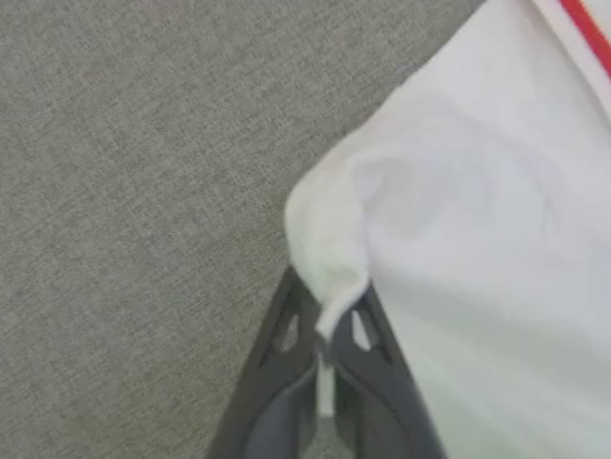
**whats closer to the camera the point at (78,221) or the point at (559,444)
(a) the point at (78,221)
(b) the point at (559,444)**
b

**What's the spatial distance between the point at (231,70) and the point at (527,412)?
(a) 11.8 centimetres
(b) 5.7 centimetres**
a

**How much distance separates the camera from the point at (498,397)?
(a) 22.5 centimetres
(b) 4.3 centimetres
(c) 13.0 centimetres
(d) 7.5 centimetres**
c

